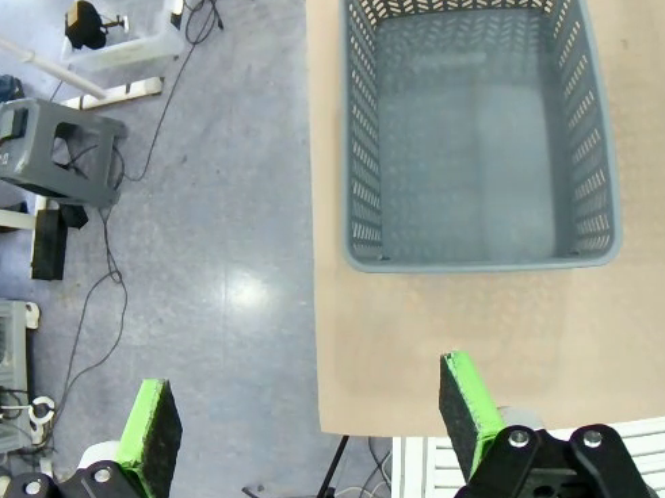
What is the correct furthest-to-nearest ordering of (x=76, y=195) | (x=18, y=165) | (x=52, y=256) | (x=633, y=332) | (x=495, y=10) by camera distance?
(x=52, y=256) > (x=76, y=195) > (x=18, y=165) > (x=495, y=10) > (x=633, y=332)

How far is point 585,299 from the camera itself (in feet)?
1.482

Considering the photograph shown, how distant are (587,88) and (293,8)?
1.394 meters

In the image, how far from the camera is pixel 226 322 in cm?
151.6

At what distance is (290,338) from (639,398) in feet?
3.675

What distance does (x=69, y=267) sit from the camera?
174.2cm

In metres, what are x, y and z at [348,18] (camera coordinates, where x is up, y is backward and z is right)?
(0.211, -0.416, 0.016)

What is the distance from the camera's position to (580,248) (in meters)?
0.422

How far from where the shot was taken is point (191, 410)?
1531mm

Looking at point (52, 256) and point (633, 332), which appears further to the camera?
point (52, 256)

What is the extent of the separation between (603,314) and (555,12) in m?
0.313

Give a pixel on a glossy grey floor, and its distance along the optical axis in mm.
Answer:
[197, 241], 1570 mm

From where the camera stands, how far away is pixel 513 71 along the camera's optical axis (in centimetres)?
47.9

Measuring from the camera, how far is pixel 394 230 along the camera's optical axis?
19.86 inches

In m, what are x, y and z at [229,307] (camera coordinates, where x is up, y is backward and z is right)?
(-0.187, -1.516, -0.323)

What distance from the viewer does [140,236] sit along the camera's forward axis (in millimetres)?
1644

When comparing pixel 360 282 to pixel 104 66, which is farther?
pixel 104 66

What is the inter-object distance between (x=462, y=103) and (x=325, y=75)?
0.529 feet
